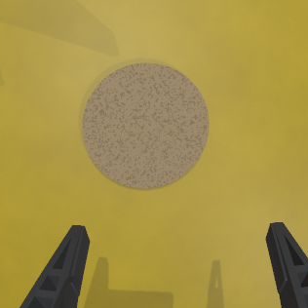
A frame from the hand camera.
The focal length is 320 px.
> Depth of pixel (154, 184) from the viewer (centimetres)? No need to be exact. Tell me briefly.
Pixel (154, 184) has a depth from the camera of 23 centimetres.
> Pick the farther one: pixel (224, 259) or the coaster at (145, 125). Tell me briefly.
Ranking pixel (224, 259) and the coaster at (145, 125) by depth, the farther comes out as pixel (224, 259).
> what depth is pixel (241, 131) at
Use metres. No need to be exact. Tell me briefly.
The camera sees pixel (241, 131) at a depth of 0.23 metres.
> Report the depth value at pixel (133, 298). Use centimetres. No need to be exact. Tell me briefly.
The distance between the lens and pixel (133, 298) is 26 centimetres.
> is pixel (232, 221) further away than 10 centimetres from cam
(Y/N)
Y.
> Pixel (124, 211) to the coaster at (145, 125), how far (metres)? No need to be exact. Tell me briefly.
The actual distance between pixel (124, 211) and the coaster at (145, 125) is close to 0.07 metres.
